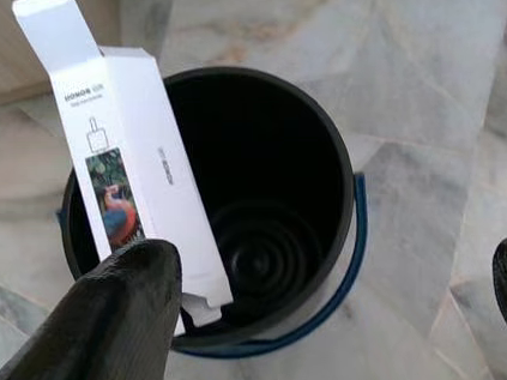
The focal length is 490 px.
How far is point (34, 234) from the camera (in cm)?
82.0
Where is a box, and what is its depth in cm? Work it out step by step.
Pixel: (124, 136)
Endpoints: (75, 174), (180, 137)
Span in pixels = √((180 − 75)² + (174 − 137)²) = 111 px
Physical span ≈ 11.0 cm
Depth = focal length × physical span ÷ span in pixels = 490 × 11.0 ÷ 111 = 48.6 cm
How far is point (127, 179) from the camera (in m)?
0.473
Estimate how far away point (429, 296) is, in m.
0.694
